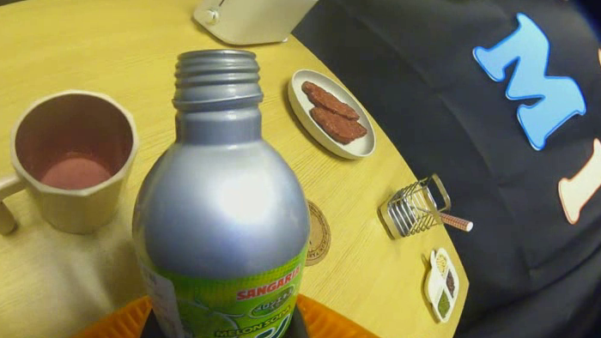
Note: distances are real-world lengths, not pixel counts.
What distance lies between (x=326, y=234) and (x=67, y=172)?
0.988 ft

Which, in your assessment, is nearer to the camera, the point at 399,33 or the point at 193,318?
the point at 193,318

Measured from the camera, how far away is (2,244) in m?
0.125

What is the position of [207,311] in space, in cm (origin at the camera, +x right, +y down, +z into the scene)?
(-2.7, 5.1, 7.4)

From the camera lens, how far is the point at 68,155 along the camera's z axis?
18.7 centimetres

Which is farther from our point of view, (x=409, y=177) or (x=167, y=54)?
(x=409, y=177)

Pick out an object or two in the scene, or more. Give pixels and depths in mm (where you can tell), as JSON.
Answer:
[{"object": "silver bottle", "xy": [219, 212], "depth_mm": 69}, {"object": "cream toaster", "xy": [253, 3], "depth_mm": 393}, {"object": "wooden table", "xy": [85, 39], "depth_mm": 295}, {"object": "wire rack", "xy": [418, 208]}, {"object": "beige cup", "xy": [74, 159], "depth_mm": 192}, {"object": "small dish", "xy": [441, 284], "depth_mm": 463}]

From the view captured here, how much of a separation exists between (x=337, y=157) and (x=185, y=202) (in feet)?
1.308

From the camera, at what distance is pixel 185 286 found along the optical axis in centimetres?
6.9

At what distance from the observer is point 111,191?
0.456ft

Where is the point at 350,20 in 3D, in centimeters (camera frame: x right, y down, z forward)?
(16.7, -46.5, 66.8)

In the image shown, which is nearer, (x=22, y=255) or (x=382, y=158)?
(x=22, y=255)

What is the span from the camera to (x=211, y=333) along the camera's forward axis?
79 millimetres

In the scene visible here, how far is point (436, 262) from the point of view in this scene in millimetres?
482

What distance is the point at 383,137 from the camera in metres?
0.609

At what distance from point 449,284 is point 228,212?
23.48 inches

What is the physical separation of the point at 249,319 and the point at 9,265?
223 millimetres

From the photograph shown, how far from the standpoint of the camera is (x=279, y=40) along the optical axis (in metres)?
0.578
